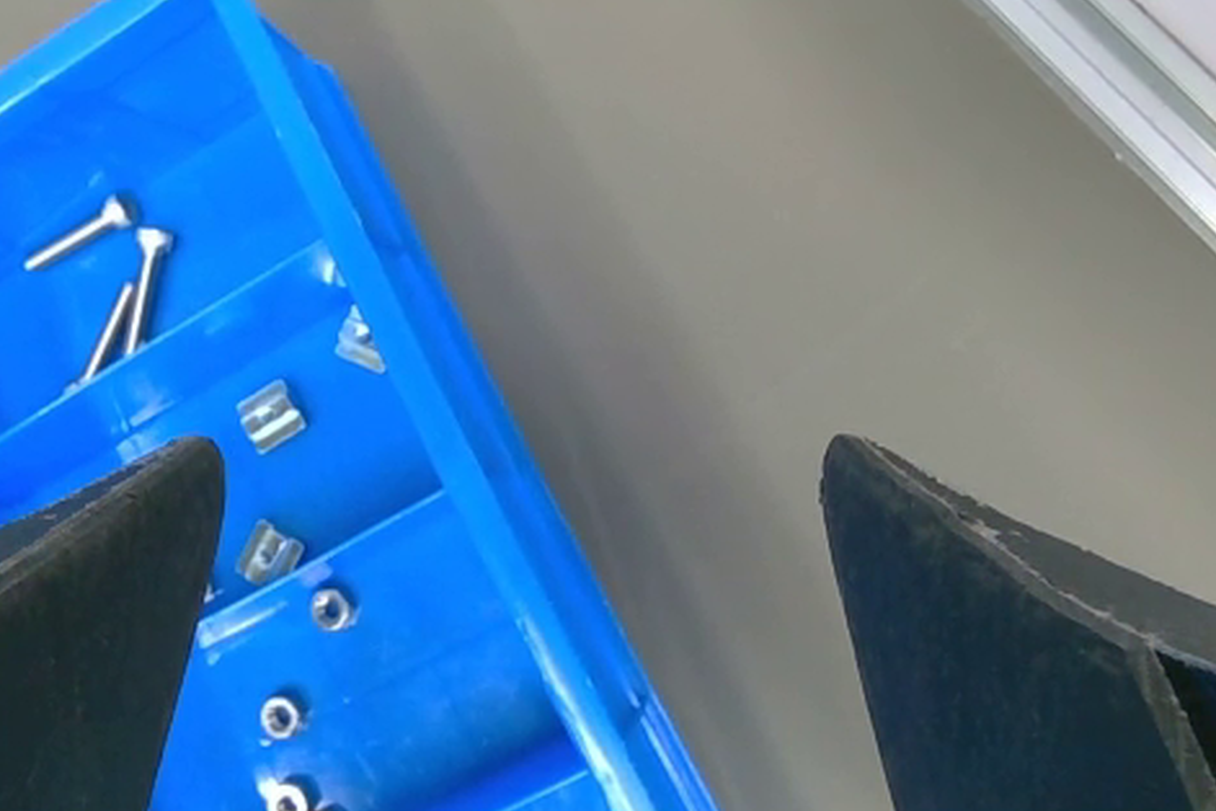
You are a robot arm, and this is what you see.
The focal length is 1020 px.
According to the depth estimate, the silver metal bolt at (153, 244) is 0.368 m from the camera.
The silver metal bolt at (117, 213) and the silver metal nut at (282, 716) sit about 0.189 m from each other.
